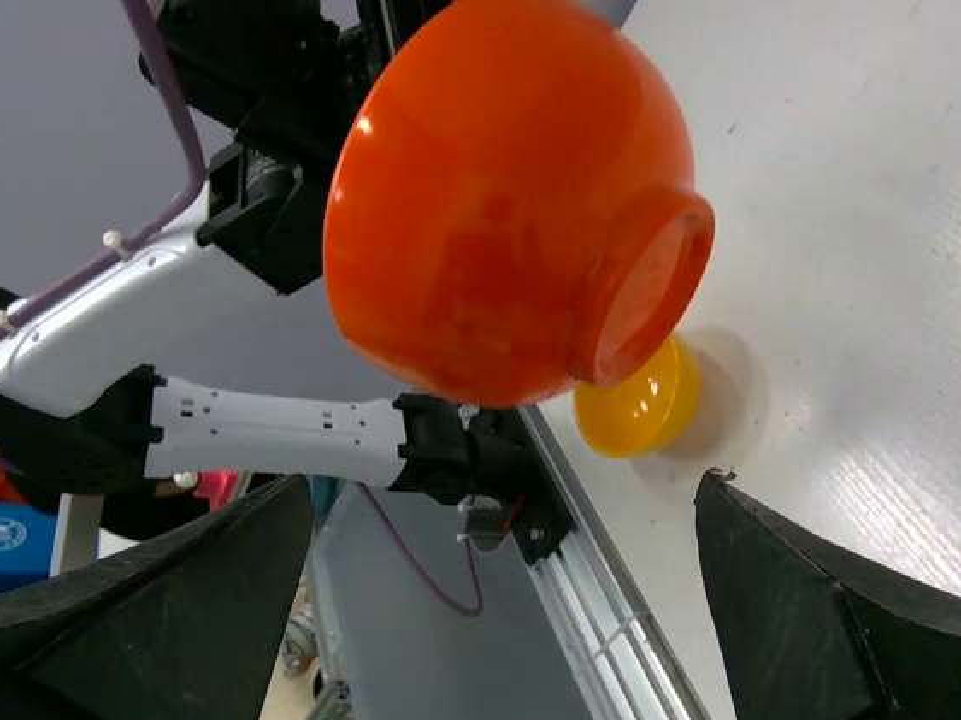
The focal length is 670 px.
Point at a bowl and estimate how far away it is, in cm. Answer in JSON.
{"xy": [520, 223], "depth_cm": 14.1}
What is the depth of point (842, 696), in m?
0.081
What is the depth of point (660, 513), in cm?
53.2
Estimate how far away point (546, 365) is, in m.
0.163
